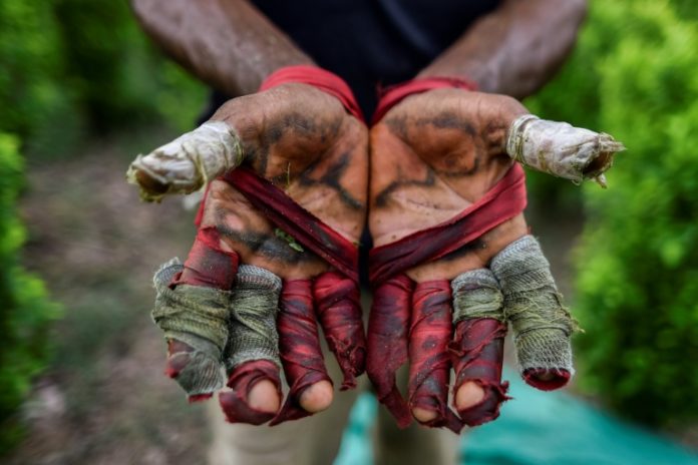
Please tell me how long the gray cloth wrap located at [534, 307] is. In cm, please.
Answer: 7.2
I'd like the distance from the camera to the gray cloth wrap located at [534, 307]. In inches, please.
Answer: 20.6
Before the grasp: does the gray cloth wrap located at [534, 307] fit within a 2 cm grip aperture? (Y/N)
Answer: N.
